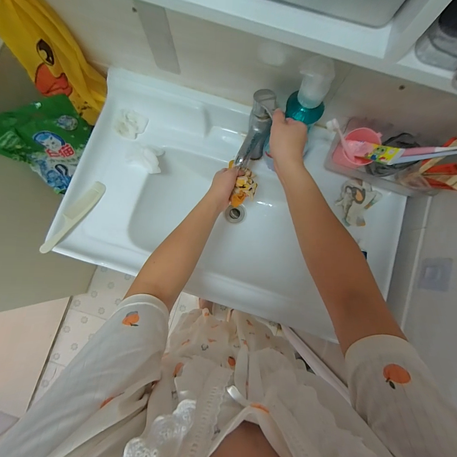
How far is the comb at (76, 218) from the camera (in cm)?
55.4
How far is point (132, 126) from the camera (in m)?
0.604
